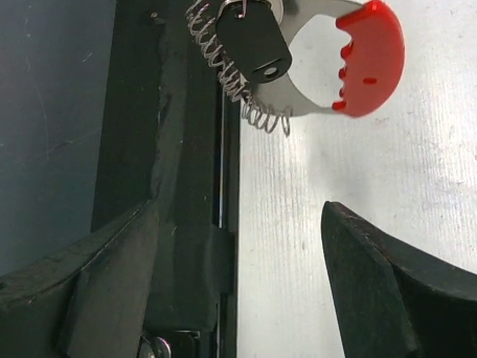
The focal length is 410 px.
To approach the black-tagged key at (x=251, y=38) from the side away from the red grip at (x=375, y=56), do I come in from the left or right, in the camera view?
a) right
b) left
b
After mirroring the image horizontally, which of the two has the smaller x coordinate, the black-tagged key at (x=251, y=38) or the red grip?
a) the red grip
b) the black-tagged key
a
